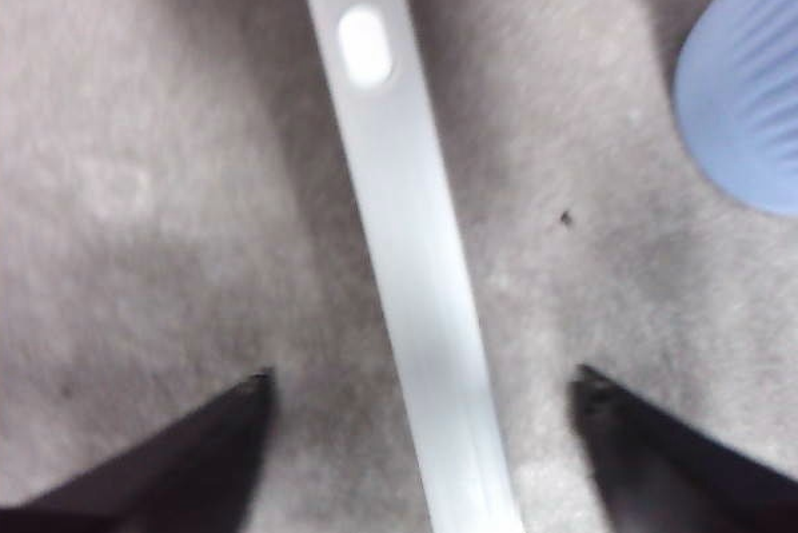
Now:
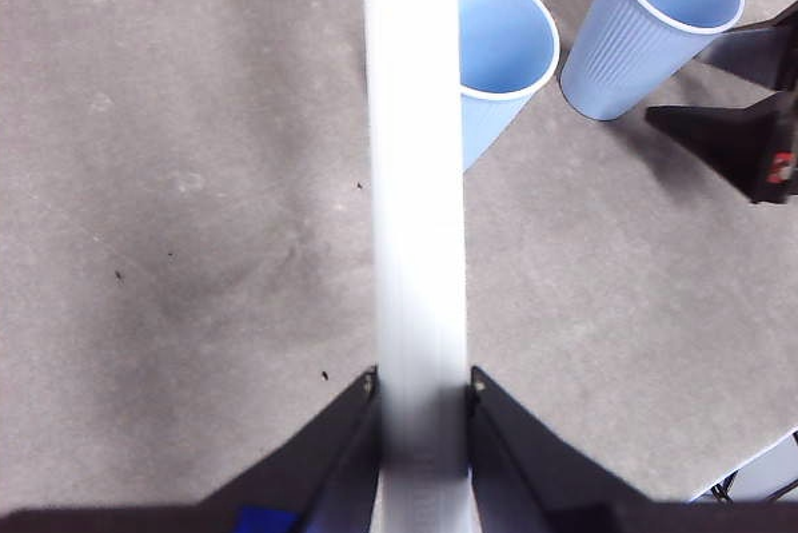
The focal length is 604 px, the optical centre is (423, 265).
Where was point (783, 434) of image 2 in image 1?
out of view
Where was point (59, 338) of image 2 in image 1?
out of view
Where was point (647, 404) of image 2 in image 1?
out of view
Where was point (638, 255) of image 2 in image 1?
out of view
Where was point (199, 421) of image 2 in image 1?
out of view
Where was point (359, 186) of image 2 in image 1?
[562, 217]
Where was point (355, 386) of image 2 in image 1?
on the gripper
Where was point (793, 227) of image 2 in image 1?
out of view
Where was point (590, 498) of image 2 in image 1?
on the gripper
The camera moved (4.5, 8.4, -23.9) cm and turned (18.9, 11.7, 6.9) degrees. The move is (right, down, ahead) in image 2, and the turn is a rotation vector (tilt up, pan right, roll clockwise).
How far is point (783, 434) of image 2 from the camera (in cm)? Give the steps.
In image 1: out of view, so can't triangulate
Depth by eye ≈ 38.2 cm
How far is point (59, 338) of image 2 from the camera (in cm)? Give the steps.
In image 1: out of view, so can't triangulate
Depth by eye ≈ 31.1 cm
